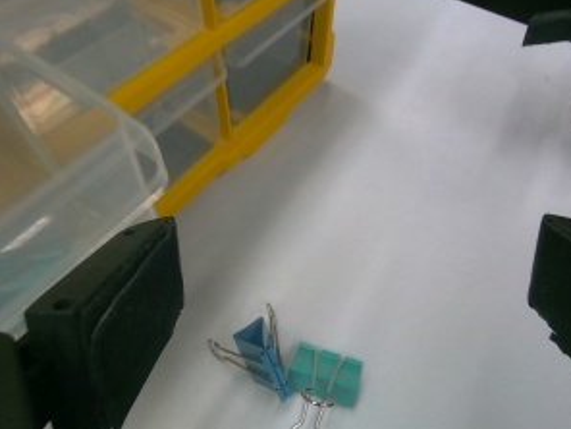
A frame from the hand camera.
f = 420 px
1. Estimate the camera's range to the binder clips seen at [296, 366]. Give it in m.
Its depth is about 0.246 metres.
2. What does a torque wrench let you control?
How tightly a bolt is turned.
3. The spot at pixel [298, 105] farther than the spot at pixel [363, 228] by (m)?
About 0.070 metres.
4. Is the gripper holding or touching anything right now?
No, the gripper's fingers are open and there is nothing between them that it's gripping.
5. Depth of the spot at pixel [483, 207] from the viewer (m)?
That's 0.332 metres.
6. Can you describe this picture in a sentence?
Two binder clips, one blue and one teal, lie on a white surface near a yellow-framed unit with clear drawers, with dark gripper fingers at the edges.
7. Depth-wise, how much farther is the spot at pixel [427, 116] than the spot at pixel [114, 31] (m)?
About 0.188 metres.
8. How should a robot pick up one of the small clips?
Grip it gently by its coloured body.
